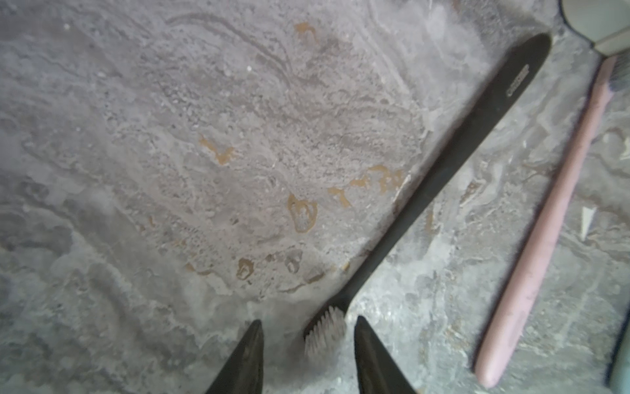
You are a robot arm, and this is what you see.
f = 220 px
1. Find the gripper displacement, left-right and up-down in the camera view, that aligns it with the black toothbrush at (x=443, y=171). Tell me briefly.
Move 6.5 centimetres right and 5.2 centimetres up.
2. The pink toothbrush at (x=545, y=222) right of the gripper?
Yes.
3. Quick check: fingertips to the black toothbrush at (x=443, y=171), along the approach axis, how far? Tell me briefly.
Still 4.0 centimetres.
